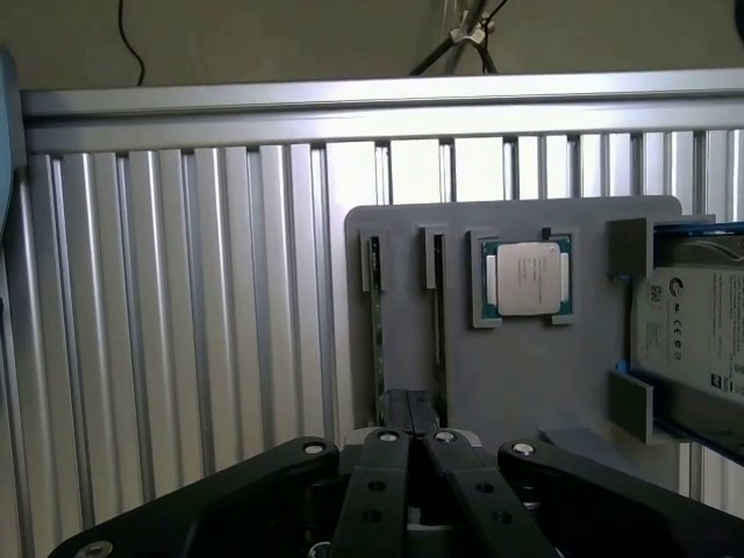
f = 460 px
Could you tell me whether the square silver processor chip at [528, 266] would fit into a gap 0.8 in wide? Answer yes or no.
No

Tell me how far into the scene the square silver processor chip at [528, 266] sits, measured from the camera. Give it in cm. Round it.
27

